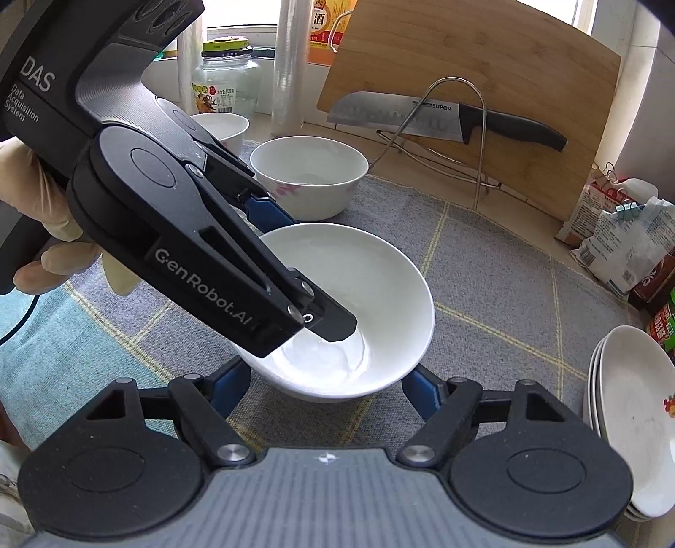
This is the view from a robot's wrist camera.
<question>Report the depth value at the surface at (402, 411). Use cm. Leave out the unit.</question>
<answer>18.0</answer>
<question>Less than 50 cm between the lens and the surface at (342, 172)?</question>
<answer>yes</answer>
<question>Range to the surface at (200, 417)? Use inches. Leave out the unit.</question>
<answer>2.7</answer>
